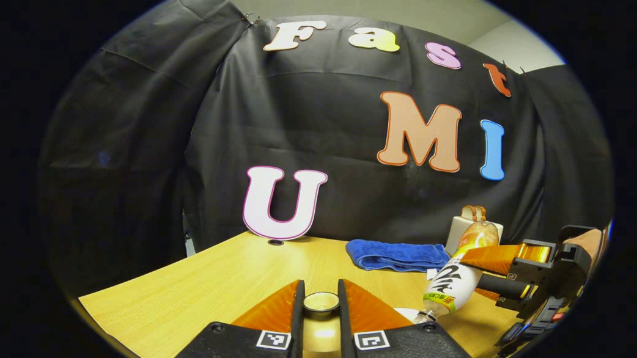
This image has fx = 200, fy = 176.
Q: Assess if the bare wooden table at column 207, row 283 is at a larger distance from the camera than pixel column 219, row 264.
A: No.
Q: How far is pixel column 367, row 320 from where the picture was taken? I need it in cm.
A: 8.2cm, roughly.
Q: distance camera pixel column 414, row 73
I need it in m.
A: Estimated at 0.658m.
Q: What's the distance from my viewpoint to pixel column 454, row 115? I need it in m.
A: I'd estimate 0.614m.
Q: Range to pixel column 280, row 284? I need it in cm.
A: It's about 33.2cm away.
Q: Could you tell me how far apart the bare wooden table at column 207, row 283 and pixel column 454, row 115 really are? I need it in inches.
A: 38.8in or so.
